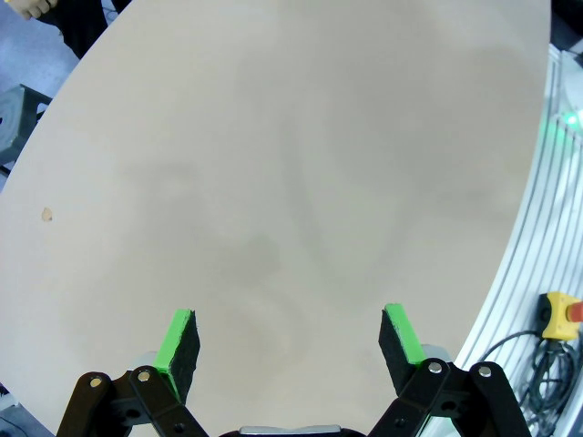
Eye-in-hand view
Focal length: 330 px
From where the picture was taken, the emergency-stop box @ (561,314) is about 403 mm away.
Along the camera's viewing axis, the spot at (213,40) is 353 mm out.
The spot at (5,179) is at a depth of 985 mm.
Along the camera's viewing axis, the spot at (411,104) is 352 mm out.
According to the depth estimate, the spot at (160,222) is 324 mm from the camera.
